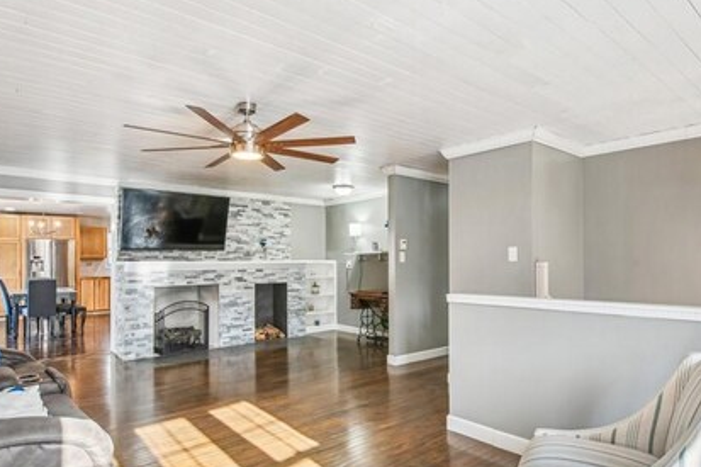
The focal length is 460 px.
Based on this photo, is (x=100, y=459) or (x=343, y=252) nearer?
(x=100, y=459)

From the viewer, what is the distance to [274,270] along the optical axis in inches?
294

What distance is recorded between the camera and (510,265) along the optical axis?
3.91 metres

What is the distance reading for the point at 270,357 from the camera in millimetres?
6133

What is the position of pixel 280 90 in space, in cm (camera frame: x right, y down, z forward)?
(-45, -92, 301)

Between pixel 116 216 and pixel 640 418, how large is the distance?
616 centimetres

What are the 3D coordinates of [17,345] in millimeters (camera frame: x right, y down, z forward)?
(-5141, 1747, 7024)

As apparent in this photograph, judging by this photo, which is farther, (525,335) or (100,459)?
(525,335)

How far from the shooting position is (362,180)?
6477 mm

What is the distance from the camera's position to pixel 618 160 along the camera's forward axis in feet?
14.0

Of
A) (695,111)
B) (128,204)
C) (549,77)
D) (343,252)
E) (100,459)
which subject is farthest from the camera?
(343,252)

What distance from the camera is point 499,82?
114 inches

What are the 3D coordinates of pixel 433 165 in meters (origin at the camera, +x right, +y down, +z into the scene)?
(1.00, -0.80, 5.47)

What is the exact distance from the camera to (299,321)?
7700 millimetres

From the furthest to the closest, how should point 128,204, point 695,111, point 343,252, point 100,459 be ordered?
1. point 343,252
2. point 128,204
3. point 695,111
4. point 100,459

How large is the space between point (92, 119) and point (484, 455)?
12.5 ft

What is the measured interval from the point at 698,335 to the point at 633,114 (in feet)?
6.39

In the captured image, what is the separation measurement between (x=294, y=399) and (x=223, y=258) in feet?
11.4

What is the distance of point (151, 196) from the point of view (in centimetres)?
632

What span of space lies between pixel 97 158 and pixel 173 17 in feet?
10.9

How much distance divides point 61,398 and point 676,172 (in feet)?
16.4

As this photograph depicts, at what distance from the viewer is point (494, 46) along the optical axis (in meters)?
2.43

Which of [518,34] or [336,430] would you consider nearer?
[518,34]
